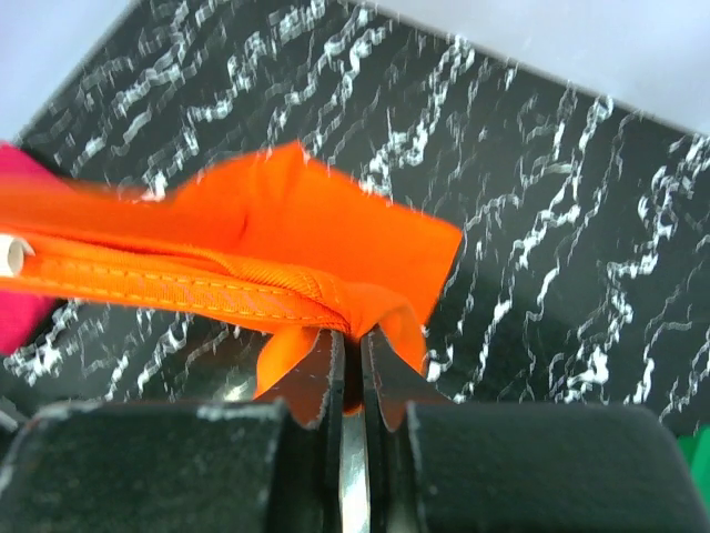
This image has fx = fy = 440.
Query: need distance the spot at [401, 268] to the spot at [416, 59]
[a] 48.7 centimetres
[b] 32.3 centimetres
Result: [b]
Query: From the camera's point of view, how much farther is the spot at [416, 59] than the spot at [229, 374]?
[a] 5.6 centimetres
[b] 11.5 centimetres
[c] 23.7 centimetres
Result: [b]
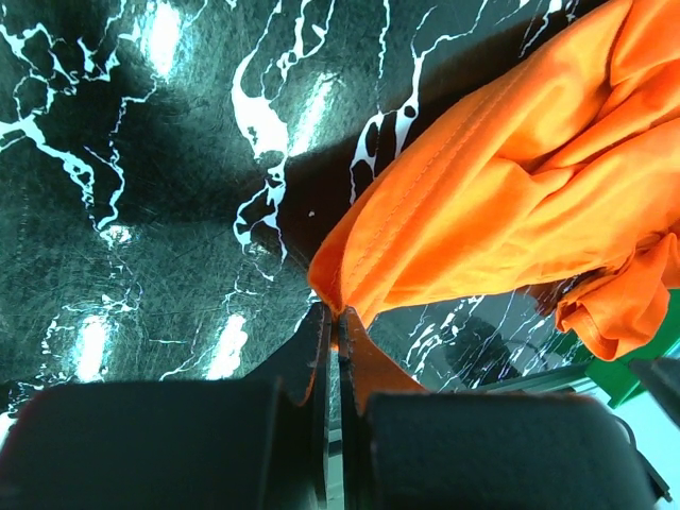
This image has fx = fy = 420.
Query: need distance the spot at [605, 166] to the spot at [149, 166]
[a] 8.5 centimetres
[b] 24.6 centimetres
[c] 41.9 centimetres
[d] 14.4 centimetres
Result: [b]
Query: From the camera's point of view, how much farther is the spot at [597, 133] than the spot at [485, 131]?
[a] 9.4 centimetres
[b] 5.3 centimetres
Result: [b]
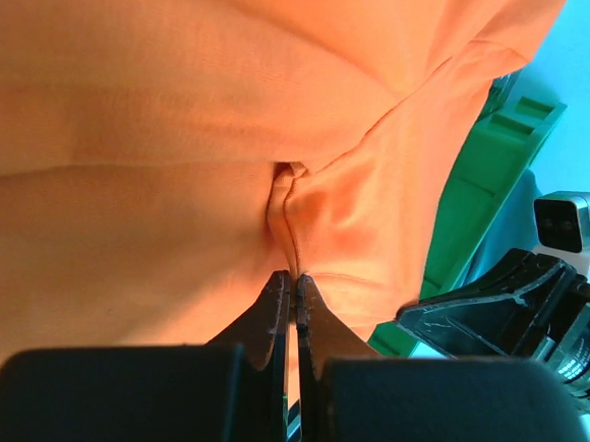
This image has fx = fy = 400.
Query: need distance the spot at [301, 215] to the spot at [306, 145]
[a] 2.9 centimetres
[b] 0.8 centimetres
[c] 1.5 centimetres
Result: [a]
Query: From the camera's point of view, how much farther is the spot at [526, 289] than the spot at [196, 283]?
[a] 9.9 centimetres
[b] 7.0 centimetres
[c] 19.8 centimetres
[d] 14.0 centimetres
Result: [d]
